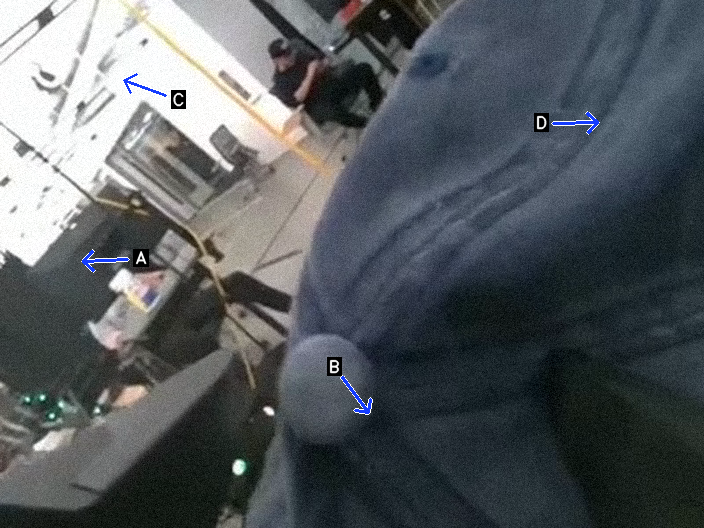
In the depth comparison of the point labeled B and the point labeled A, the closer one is the point labeled B.
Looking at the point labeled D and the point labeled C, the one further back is the point labeled C.
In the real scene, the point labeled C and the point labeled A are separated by 2032 millimeters, point to point.
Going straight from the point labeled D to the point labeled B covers 62 millimeters.
